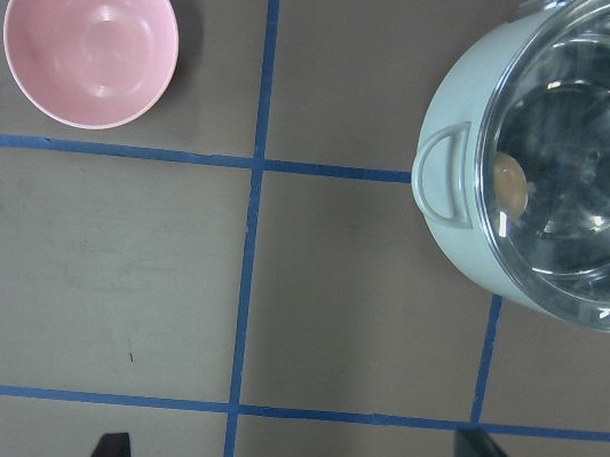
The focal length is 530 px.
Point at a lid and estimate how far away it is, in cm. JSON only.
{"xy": [543, 173], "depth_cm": 44.6}
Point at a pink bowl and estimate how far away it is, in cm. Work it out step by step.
Pixel: (89, 39)
Endpoints: (6, 52), (176, 52)
Size in pixels = 176 - 6 = 170 px
Real size ≈ 13.1 cm
Depth = focal length × real size / size in pixels = 530 × 13.1 / 170 = 40.8 cm
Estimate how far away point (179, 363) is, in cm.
51.0
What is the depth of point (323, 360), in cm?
51.2
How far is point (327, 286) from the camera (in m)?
0.50
